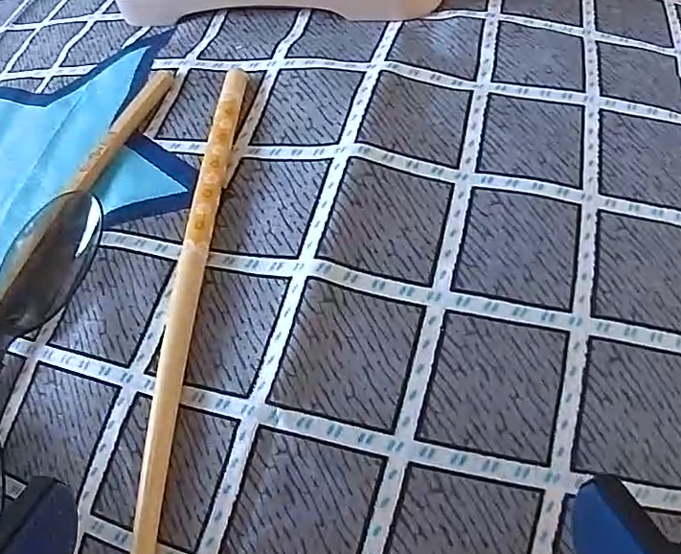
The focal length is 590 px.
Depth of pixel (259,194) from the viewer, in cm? About 18.7 cm.
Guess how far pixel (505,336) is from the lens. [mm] Around 149 mm.
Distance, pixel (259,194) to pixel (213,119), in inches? 1.7 in
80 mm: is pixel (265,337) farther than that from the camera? yes
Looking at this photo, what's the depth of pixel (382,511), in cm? Depth: 13.1 cm.
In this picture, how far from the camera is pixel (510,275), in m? Roughly 0.158 m.
